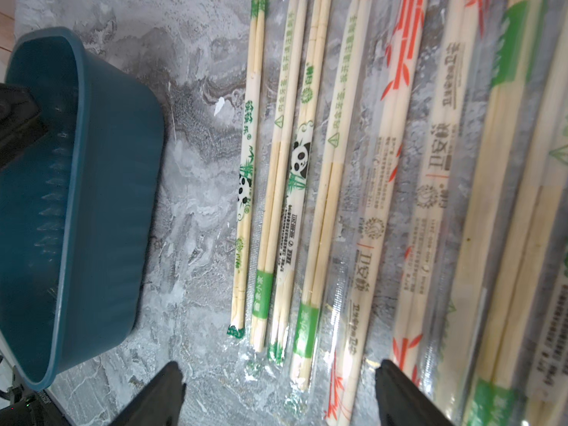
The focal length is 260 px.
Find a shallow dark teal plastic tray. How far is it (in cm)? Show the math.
Pixel: (75, 190)
Edge pixels: (62, 370), (89, 53)
Size in the image = √((89 - 62)² + (370 - 53)²) = 318 px
Real size ≈ 19.8 cm
Depth = focal length × real size / size in the image = 260 × 19.8 / 318 = 16.2 cm
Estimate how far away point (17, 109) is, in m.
0.147
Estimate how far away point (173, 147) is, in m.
0.211
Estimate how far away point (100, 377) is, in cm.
27.5
